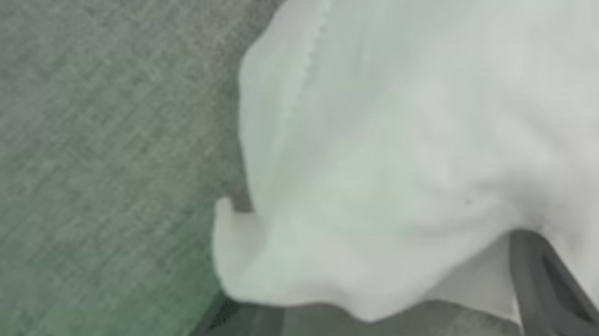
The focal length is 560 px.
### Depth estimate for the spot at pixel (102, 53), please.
12.1 centimetres.

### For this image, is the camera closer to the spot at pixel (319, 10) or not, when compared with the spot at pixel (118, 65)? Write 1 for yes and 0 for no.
1

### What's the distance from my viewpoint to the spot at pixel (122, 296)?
11.4 centimetres.

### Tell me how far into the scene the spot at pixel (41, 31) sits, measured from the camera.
12.2 centimetres.

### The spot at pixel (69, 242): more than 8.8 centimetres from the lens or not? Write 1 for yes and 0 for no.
1

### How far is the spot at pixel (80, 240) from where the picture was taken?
11.5 centimetres.

